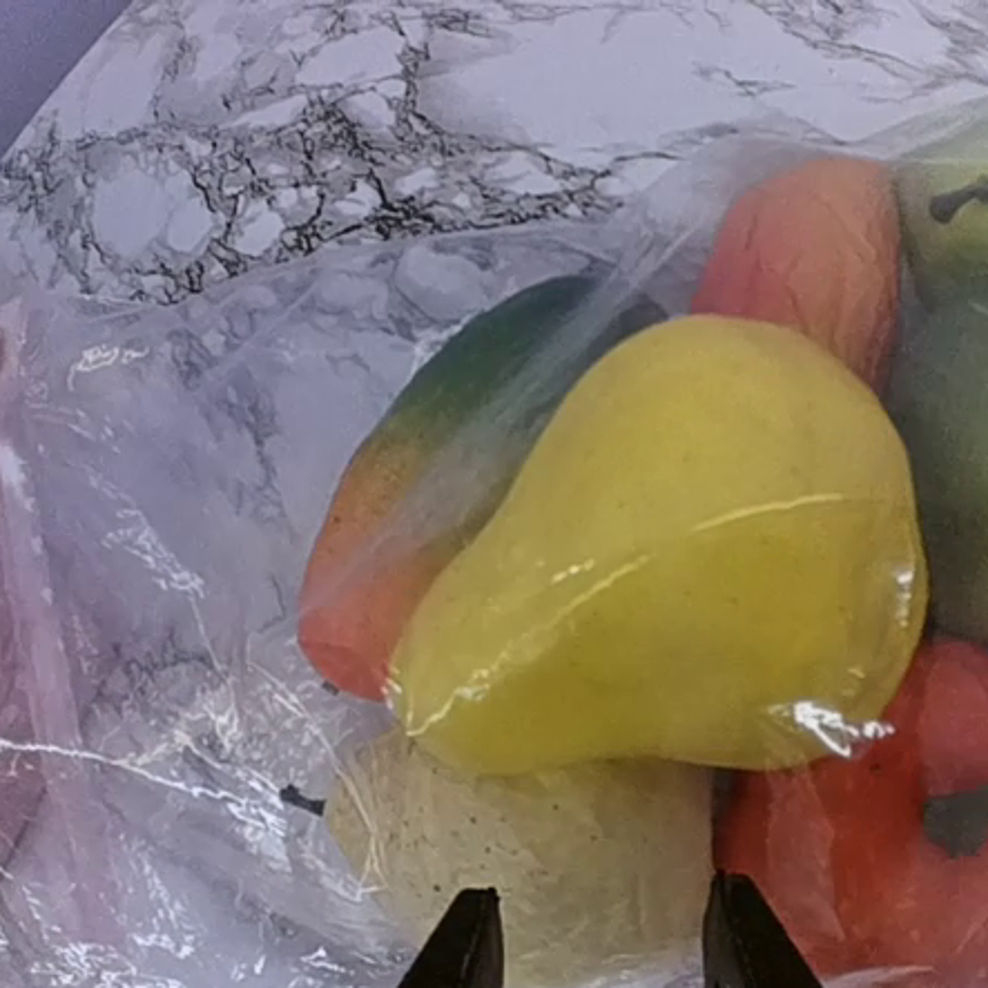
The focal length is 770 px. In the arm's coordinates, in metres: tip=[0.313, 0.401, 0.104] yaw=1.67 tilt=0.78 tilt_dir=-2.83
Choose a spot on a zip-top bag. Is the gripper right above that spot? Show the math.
Zip-top bag: pixel (134, 670)
Going straight down, the gripper lands at: (634, 880)
Offset right in the image ≈ -0.179 m
Offset up in the image ≈ 0.043 m
Image right, in the arm's axes = (cos(yaw), sin(yaw)) = (cos(1.67), sin(1.67)) = (-0.099, 0.995)
Image up, in the arm's axes = (-sin(yaw), cos(yaw)) = (-0.995, -0.099)
Move = offset right · image right + offset up · image up = -0.179 · (-0.099, 0.995) + 0.043 · (-0.995, -0.099) = (-0.025, -0.182) m
Goal = tip + move = (0.313, 0.401) + (-0.025, -0.182) = (0.288, 0.219) m
Distance to move = √((-0.025)² + (-0.182)²) = 0.184 m
Lined up (within 0.02 m)? 0.184 ≥ 0.02, so no
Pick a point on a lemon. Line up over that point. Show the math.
Lemon: pixel (536, 859)
Going straight down, the gripper lands at: (634, 880)
Offset right in the image ≈ -0.016 m
Offset up in the image ≈ 0.004 m
Image right, in the arm's axes = (cos(yaw), sin(yaw)) = (cos(1.67), sin(1.67)) = (-0.099, 0.995)
Image up, in the arm's axes = (-sin(yaw), cos(yaw)) = (-0.995, -0.099)
Move = offset right · image right + offset up · image up = -0.016 · (-0.099, 0.995) + 0.004 · (-0.995, -0.099) = (-0.002, -0.016) m
Goal = tip + move = (0.313, 0.401) + (-0.002, -0.016) = (0.311, 0.385) m
Distance to move = √((-0.002)² + (-0.016)²) = 0.016 m
Lined up before moving (within 0.02 m)? 0.016 < 0.02, so yes
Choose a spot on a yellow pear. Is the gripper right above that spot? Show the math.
Yellow pear: pixel (670, 558)
Going straight down, the gripper lands at: (634, 880)
Offset right in the image ≈ 0.012 m
Offset up in the image ≈ 0.045 m
Image right, in the arm's axes = (cos(yaw), sin(yaw)) = (cos(1.67), sin(1.67)) = (-0.099, 0.995)
Image up, in the arm's axes = (-sin(yaw), cos(yaw)) = (-0.995, -0.099)
Move = offset right · image right + offset up · image up = 0.012 · (-0.099, 0.995) + 0.045 · (-0.995, -0.099) = (-0.046, 0.007) m
Goal = tip + move = (0.313, 0.401) + (-0.046, 0.007) = (0.267, 0.408) m
Distance to move = √((-0.046)² + 0.007²) = 0.047 m
Lined up (within 0.02 m)? 0.047 ≥ 0.02, so no
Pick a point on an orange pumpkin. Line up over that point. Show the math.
Orange pumpkin: pixel (915, 804)
Going straight down, the gripper lands at: (634, 880)
Offset right in the image ≈ 0.049 m
Offset up in the image ≈ 0.010 m
Image right, in the arm's axes = (cos(yaw), sin(yaw)) = (cos(1.67), sin(1.67)) = (-0.099, 0.995)
Image up, in the arm's axes = (-sin(yaw), cos(yaw)) = (-0.995, -0.099)
Move = offset right · image right + offset up · image up = 0.049 · (-0.099, 0.995) + 0.010 · (-0.995, -0.099) = (-0.015, 0.048) m
Goal = tip + move = (0.313, 0.401) + (-0.015, 0.048) = (0.298, 0.449) m
Distance to move = √((-0.015)² + 0.048²) = 0.050 m
Lined up before moving (within 0.02 m)? 0.050 ≥ 0.02, so no
